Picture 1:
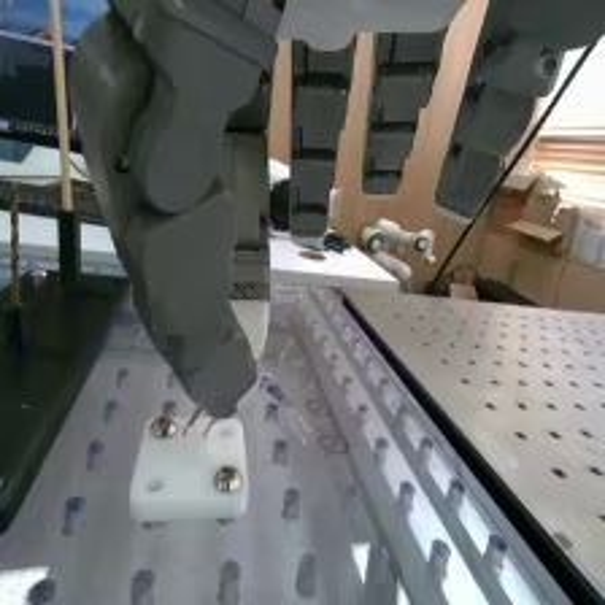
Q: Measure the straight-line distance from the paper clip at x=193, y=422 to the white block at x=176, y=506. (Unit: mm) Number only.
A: 33
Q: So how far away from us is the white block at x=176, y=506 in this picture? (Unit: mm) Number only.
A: 124
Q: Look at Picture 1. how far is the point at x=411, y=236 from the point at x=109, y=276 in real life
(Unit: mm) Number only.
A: 2590
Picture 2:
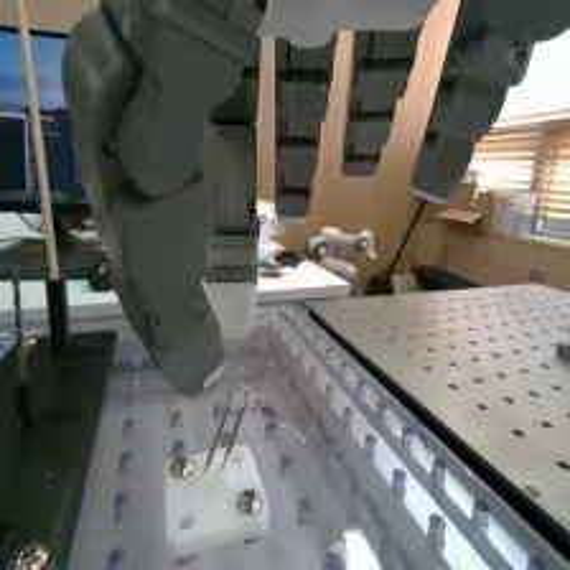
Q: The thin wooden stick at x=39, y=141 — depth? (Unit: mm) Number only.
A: 227
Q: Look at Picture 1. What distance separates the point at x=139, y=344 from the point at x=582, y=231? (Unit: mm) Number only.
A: 3067
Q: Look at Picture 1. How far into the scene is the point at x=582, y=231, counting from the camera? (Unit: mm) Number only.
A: 2518
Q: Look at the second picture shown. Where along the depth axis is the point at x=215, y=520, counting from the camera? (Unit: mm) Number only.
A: 133
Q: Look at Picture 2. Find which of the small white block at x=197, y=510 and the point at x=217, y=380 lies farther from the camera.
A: point at x=217, y=380
